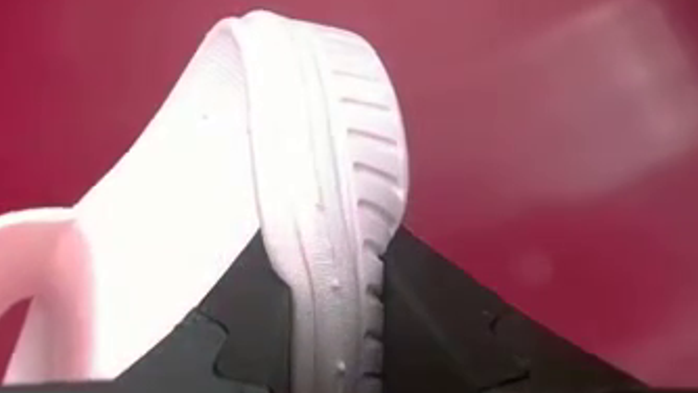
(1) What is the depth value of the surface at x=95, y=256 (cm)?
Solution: around 17.2 centimetres
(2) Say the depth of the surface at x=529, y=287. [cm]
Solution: around 28.1 centimetres
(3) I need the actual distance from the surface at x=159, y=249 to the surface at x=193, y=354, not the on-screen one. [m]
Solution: around 0.095 metres
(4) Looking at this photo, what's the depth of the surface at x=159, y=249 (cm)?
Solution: around 15.5 centimetres
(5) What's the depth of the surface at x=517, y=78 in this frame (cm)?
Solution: around 28.8 centimetres
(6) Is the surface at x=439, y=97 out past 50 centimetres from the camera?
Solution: no
